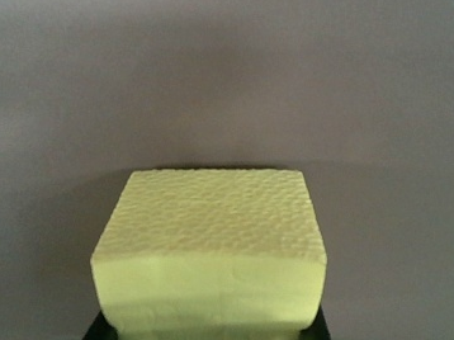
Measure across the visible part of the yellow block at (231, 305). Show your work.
Actual size ≈ 5.4 cm
Endpoints: (102, 305), (318, 305)
Apparent size = 318 - 102 = 216 px
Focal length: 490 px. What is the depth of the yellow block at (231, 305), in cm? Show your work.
Depth = focal length · actual size / apparent size = 490 · 5.4 / 216 = 12.2 cm
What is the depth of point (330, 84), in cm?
17.3
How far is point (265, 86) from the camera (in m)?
0.172
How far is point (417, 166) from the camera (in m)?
0.191
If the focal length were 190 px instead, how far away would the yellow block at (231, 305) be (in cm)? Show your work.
Depth = focal length · actual size / apparent size = 190 · 5.4 / 216 = 4.8 cm
